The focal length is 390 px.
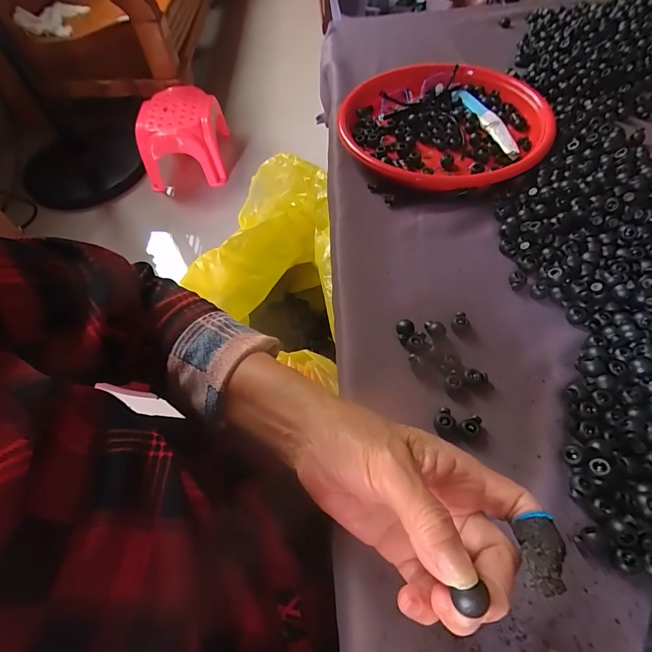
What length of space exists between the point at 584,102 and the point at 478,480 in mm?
553

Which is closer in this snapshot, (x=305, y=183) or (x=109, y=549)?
(x=109, y=549)

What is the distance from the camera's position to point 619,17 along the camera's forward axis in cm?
58.5

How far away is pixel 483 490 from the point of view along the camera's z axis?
0.206 m

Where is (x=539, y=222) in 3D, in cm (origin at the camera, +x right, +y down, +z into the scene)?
(21.3, -10.4, 38.7)

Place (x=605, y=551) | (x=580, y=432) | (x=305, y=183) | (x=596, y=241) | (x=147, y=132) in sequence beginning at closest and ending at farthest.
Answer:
(x=605, y=551)
(x=580, y=432)
(x=596, y=241)
(x=305, y=183)
(x=147, y=132)

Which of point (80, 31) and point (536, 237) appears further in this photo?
point (80, 31)

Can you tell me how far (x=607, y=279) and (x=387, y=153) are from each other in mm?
282

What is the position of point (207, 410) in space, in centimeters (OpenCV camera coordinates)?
(-8.7, 6.2, 28.5)

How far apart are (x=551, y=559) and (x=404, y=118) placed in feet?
1.629

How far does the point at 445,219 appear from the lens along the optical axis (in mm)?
424

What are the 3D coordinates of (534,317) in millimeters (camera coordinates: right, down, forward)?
(190, -8, 357)

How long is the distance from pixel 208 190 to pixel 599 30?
1.095m

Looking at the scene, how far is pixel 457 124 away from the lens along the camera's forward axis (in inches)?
19.68

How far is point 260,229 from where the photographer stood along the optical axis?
54.7 cm

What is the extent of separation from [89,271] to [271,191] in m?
0.463

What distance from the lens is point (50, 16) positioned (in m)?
1.142

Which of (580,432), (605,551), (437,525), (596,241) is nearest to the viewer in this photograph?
(437,525)

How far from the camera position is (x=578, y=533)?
261mm

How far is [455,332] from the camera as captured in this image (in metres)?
0.345

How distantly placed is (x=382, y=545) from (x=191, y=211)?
4.507ft

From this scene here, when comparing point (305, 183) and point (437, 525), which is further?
point (305, 183)

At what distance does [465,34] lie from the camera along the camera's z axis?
0.735 meters
